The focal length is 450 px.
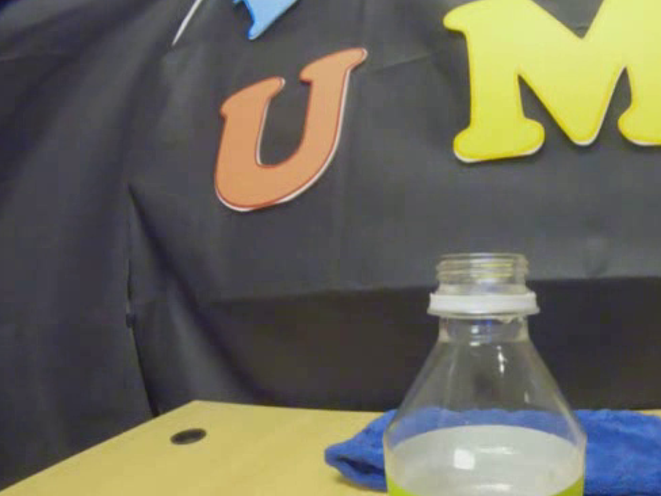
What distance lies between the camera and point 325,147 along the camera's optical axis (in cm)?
68.6

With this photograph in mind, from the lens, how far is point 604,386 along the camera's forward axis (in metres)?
0.404

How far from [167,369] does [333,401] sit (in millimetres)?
495

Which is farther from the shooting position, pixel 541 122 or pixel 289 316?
pixel 289 316

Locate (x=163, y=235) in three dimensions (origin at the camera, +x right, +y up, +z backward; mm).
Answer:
(-391, 54, -951)

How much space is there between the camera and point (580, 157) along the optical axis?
1.465 feet

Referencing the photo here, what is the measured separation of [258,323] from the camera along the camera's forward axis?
2.414ft

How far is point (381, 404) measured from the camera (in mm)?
587

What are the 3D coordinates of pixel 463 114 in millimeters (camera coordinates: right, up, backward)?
(161, 211, -549)

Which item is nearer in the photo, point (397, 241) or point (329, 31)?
point (397, 241)

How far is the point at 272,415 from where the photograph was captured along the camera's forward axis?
0.621 metres

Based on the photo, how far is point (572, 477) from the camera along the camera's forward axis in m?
0.087

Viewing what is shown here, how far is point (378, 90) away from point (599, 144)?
1.134 ft

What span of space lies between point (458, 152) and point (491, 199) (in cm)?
9.0

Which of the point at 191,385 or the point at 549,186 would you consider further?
the point at 191,385

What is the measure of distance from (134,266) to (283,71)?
59.2 cm

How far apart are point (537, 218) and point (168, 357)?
2.722 ft

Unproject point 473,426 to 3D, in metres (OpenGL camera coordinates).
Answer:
(0.035, -0.052, -0.098)

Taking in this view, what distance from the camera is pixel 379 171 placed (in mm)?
618

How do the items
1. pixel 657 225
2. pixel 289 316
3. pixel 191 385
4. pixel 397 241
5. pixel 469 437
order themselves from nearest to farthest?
1. pixel 469 437
2. pixel 657 225
3. pixel 397 241
4. pixel 289 316
5. pixel 191 385

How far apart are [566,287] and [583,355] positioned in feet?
0.311

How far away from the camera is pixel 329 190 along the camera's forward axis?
2.191 ft

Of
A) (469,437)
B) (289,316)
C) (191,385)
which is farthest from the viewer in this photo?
(191,385)
